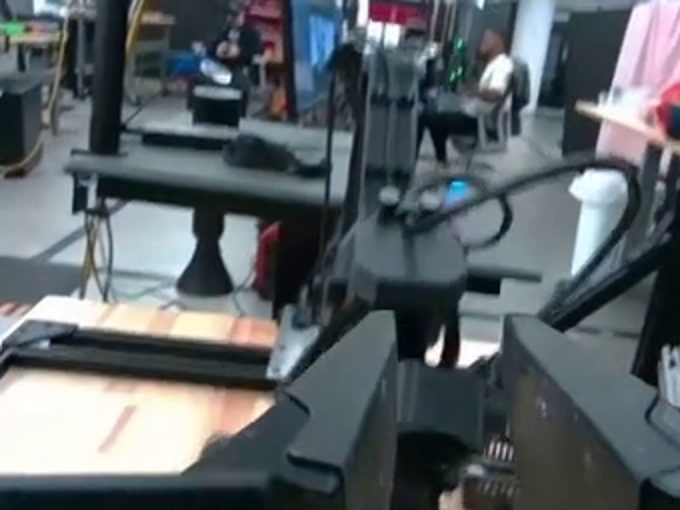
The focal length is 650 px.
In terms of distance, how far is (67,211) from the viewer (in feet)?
12.379

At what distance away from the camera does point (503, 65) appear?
4703mm

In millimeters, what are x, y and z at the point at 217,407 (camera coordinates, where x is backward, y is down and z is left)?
(-709, 161, 129)

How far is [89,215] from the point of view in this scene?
3.833 ft

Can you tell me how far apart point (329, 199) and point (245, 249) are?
2.196 metres

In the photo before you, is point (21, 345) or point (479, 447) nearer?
point (479, 447)

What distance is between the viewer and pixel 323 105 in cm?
123.7

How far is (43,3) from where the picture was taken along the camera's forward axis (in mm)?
5101

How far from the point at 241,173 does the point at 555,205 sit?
4068 mm

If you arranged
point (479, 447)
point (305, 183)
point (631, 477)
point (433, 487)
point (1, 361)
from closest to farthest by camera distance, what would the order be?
point (631, 477) → point (479, 447) → point (433, 487) → point (1, 361) → point (305, 183)

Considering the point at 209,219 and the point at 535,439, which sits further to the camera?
the point at 209,219

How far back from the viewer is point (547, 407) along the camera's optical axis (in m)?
0.083

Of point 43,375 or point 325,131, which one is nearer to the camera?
point 43,375

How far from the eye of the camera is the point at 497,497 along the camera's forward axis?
1.859ft

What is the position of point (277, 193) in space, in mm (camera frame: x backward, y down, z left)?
(-1033, -99, 98)

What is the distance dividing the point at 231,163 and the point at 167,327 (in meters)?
0.382

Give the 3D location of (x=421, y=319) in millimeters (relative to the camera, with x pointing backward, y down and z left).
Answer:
(-332, 32, -42)

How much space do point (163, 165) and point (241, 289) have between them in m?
1.944

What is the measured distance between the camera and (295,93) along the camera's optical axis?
1.042m

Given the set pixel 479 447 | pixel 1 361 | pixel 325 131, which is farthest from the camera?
pixel 325 131

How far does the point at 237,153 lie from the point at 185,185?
0.136 metres

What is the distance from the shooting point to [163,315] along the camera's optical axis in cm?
87.3

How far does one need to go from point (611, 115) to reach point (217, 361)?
8.842 ft
